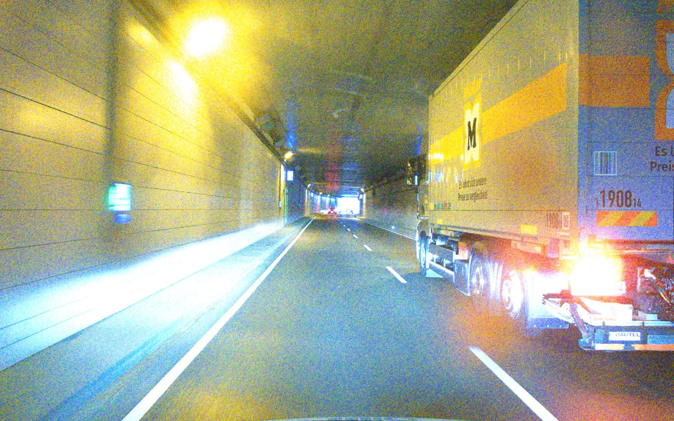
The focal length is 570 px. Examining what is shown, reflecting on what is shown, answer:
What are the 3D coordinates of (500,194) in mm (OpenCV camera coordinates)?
(2103, -161, 7532)

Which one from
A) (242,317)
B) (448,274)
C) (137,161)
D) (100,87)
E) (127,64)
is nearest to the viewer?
(100,87)

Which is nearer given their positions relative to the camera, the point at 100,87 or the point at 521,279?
the point at 100,87

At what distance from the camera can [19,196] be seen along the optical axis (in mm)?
4653

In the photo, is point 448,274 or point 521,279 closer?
point 521,279

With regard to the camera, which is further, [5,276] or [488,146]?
[488,146]

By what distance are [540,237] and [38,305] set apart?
5.05 m

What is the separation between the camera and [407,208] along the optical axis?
4329 cm

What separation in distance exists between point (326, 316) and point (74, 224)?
379cm

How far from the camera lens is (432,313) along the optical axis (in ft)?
28.2

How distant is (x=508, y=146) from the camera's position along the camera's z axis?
7.27 m

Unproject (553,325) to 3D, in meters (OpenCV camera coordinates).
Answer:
(2.43, 1.30, 6.55)

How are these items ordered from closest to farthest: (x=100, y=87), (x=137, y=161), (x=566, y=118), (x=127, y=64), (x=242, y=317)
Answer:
(x=566, y=118) < (x=100, y=87) < (x=127, y=64) < (x=137, y=161) < (x=242, y=317)

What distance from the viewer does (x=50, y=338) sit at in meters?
5.19

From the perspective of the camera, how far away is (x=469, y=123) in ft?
30.2

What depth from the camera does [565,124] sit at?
5.54 m

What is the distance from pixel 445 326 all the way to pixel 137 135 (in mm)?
4699

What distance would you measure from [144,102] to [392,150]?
24877 millimetres

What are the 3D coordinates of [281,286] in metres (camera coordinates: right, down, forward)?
(-1.21, 1.50, 11.23)

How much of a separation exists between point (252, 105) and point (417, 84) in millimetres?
5792

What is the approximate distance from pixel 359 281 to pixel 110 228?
664cm

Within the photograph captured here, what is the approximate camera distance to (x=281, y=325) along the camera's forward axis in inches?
296

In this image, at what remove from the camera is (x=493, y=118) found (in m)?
7.86
